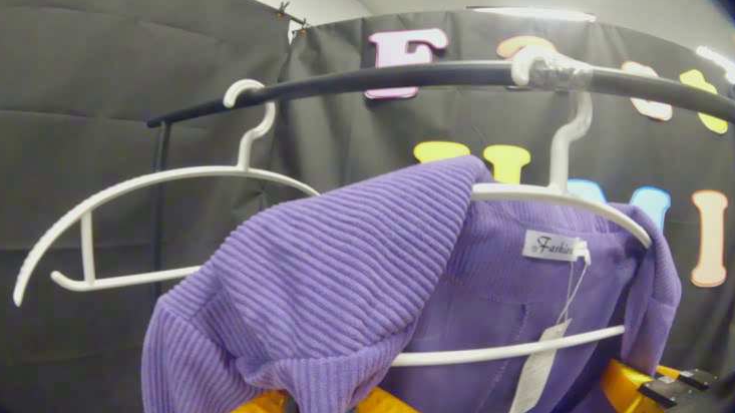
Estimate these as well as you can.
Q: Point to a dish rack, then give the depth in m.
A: I can't find the dish rack in this picture.
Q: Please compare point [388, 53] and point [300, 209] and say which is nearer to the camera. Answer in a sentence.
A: Pretty sure it's point [300, 209].
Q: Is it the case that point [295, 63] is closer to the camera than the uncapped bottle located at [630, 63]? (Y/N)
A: I'd need a view that shows the uncapped bottle, and this one doesn't.
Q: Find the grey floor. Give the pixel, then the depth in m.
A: This photo doesn't show any grey floor.
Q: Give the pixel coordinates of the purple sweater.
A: [322, 285]
